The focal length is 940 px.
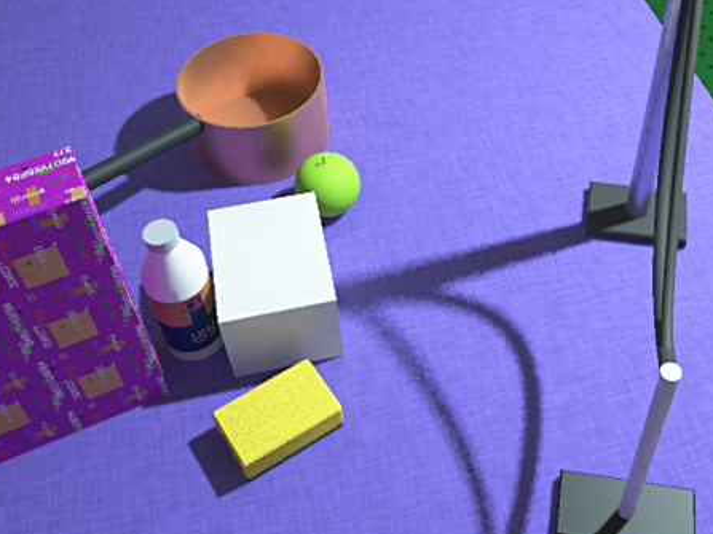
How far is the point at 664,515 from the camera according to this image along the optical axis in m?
0.82

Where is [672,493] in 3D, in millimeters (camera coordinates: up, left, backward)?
(-200, -279, -830)

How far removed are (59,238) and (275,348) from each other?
258 mm

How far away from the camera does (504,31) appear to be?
49.90 inches

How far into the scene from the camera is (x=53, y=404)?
89.2cm

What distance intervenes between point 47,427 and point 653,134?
64.6cm

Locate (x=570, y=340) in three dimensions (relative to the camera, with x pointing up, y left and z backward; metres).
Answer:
(-0.074, -0.218, -0.953)

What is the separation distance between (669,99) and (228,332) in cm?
45.3

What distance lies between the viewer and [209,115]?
47.05 inches

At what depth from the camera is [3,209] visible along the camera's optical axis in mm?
725

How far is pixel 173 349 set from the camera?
38.22 inches

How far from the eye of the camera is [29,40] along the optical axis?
1.32 meters

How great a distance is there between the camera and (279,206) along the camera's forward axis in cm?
96.8

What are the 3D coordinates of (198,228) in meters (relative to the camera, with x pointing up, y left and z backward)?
(0.044, 0.177, -1.085)

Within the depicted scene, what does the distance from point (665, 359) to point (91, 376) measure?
51.0 cm

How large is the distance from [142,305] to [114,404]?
131 millimetres

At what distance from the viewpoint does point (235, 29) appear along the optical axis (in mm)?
1308
